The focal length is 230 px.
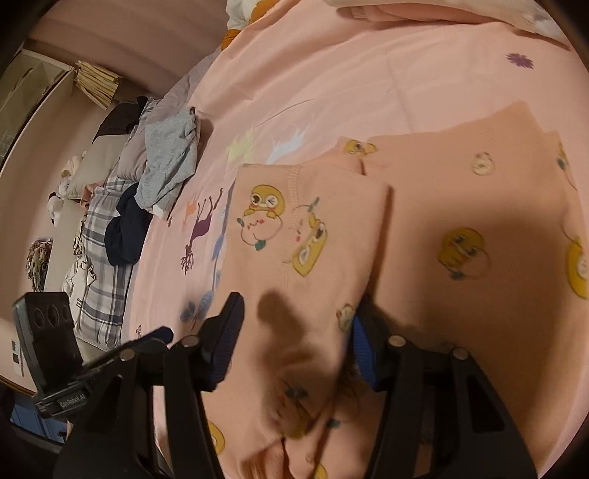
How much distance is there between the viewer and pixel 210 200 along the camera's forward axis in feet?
1.001

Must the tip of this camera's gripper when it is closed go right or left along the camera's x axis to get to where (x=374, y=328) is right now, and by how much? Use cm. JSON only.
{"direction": "right", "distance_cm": 3.2}

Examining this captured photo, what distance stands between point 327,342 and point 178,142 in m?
0.497

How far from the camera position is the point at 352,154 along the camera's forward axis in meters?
0.146

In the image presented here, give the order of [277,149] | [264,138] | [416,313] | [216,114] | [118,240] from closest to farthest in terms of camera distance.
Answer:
[416,313] → [277,149] → [264,138] → [216,114] → [118,240]

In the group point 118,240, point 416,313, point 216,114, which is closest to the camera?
point 416,313

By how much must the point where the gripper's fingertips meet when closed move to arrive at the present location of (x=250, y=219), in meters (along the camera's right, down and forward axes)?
(-0.034, -0.052, 0.034)

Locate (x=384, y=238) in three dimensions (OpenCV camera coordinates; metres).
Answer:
(0.047, -0.001, 0.114)

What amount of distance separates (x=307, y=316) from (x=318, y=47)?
0.340m

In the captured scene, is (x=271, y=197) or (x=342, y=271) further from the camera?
(x=271, y=197)

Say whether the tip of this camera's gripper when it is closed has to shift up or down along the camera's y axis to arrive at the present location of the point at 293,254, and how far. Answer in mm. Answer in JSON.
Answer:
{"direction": "up", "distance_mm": 29}

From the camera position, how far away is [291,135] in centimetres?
21.6

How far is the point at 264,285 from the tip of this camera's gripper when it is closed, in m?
0.027

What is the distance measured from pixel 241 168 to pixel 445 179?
147mm

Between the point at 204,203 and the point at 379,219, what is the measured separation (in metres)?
0.284

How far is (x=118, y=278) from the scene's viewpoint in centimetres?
62.7

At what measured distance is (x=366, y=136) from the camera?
149 mm

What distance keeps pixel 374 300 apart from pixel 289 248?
0.059 m

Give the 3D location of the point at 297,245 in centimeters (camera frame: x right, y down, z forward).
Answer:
(0.1, 0.3, 13.4)

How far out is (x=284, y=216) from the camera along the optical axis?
0.146 metres

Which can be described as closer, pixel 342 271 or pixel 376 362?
pixel 376 362

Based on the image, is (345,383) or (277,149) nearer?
(345,383)

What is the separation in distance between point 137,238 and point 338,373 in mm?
651

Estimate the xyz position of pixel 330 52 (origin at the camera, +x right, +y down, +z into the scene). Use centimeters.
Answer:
(4.7, -25.7, 22.7)

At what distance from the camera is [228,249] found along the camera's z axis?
0.174 m

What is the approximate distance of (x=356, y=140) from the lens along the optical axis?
15.1 centimetres

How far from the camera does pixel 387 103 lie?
0.142m
